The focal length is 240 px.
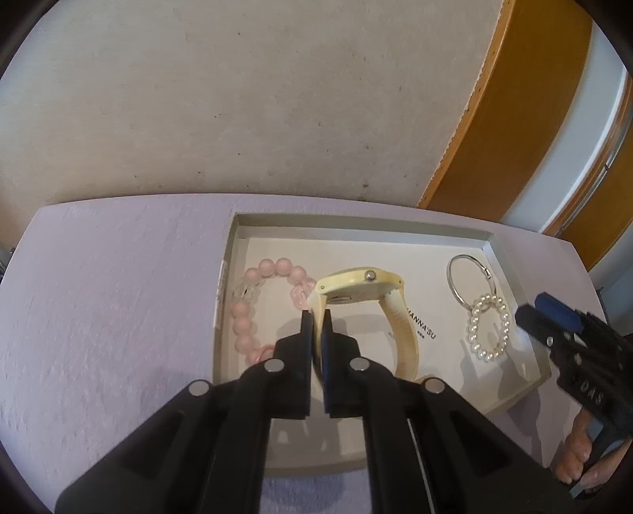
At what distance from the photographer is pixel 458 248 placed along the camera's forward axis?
25.0 cm

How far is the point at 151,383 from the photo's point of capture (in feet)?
0.411

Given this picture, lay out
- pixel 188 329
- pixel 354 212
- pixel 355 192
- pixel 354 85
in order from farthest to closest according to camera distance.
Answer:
pixel 355 192, pixel 354 212, pixel 354 85, pixel 188 329

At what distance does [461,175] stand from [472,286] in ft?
0.441

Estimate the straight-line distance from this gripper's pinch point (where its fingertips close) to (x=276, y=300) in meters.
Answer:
0.060

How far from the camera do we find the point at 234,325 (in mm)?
157

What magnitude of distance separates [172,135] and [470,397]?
37.8 cm

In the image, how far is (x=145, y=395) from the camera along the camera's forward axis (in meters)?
0.119

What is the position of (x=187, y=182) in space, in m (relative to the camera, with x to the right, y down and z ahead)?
(-0.153, -0.091, 0.249)

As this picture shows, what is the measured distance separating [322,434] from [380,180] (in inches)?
10.42

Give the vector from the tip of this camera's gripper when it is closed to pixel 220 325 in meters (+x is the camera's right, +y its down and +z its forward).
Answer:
(-0.061, 0.008, 0.012)

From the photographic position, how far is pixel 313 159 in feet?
0.812

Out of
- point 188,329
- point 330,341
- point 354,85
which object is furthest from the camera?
point 354,85

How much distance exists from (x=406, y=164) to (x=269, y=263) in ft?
0.635

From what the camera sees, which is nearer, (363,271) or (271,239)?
(363,271)

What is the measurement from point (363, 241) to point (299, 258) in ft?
0.218

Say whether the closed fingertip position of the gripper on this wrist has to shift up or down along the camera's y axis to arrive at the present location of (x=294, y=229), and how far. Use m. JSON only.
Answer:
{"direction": "up", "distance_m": 0.061}

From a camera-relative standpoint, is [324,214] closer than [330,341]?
No

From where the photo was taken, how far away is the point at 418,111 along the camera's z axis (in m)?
0.200

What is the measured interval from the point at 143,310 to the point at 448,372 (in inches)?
9.94

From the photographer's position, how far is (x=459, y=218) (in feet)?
0.982

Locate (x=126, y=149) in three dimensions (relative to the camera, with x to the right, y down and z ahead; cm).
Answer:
(-21.7, -12.6, 19.3)

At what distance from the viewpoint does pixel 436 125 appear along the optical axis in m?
0.211

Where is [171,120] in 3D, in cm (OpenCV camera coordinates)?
(-14.6, -13.9, 18.4)

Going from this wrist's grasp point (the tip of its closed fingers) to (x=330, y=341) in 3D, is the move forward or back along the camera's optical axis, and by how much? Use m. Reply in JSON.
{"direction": "back", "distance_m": 0.037}

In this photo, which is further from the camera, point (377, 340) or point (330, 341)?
point (377, 340)

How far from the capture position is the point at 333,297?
119 millimetres
